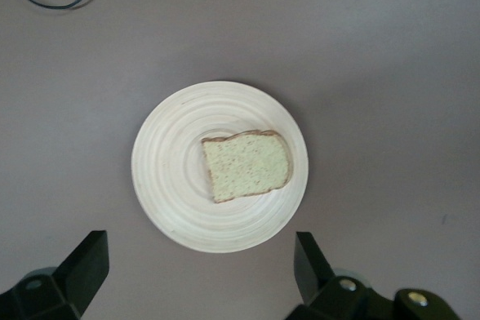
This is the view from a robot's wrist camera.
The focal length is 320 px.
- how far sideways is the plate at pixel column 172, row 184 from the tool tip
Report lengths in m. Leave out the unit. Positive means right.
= -0.077
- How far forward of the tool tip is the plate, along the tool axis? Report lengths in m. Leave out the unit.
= 0.395
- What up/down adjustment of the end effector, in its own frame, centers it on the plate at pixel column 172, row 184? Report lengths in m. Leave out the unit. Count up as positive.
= -0.069
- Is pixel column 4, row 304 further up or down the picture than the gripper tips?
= down
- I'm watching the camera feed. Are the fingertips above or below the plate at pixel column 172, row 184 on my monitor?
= below
